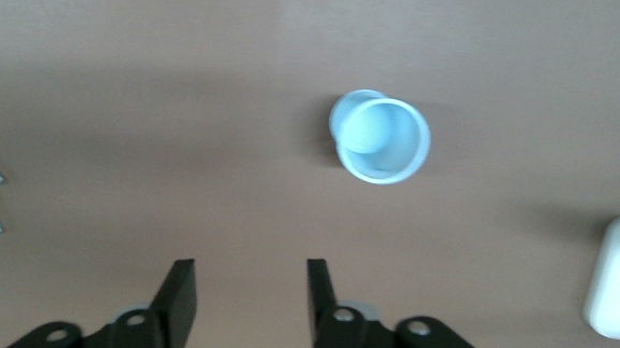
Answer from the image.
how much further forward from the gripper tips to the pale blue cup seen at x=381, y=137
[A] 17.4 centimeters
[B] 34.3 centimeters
B
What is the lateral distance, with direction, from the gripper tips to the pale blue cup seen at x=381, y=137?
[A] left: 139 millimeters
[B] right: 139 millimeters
B
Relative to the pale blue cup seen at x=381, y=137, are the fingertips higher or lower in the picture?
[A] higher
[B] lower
B
